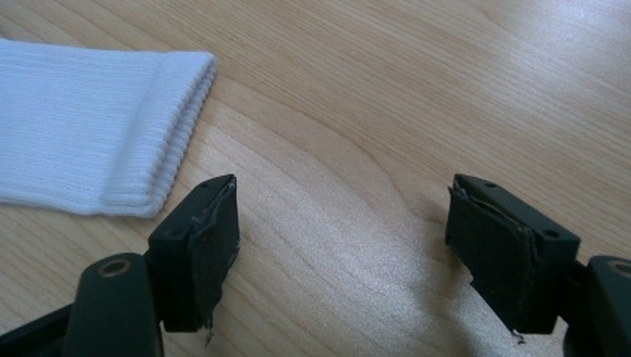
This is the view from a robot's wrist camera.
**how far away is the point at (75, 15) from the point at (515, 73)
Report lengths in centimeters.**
Roughly 20.5 centimeters

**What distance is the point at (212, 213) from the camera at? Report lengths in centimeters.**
Roughly 7.3 centimeters

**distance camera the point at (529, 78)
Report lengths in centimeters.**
Roughly 13.6 centimeters

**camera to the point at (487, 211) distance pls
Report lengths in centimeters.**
Roughly 7.4 centimeters

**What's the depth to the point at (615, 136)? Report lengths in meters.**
Roughly 0.123 meters

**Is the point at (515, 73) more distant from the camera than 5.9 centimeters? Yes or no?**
Yes

